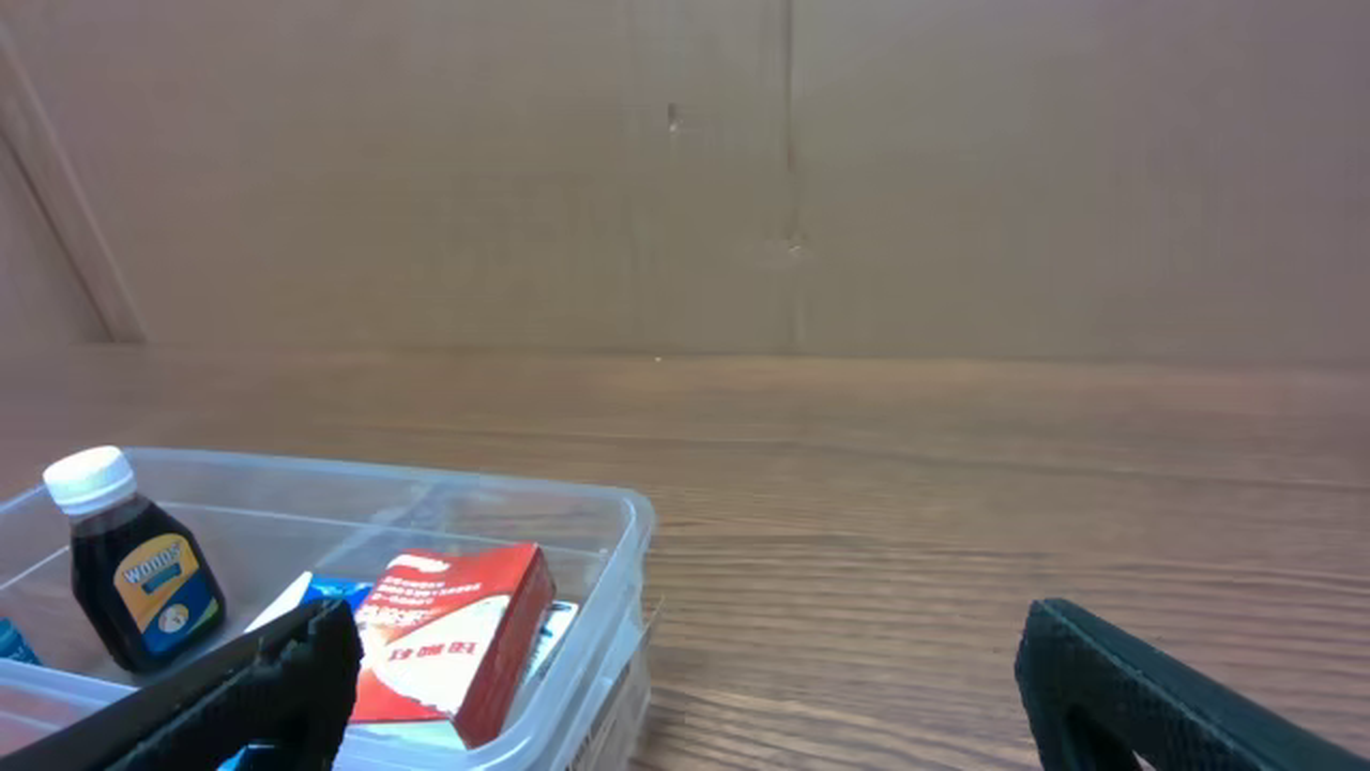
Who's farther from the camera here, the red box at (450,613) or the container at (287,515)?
The container.
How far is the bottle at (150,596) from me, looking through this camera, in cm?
34.6 cm.
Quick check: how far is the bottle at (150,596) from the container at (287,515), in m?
0.074 m.
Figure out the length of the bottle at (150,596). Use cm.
11.3 cm.
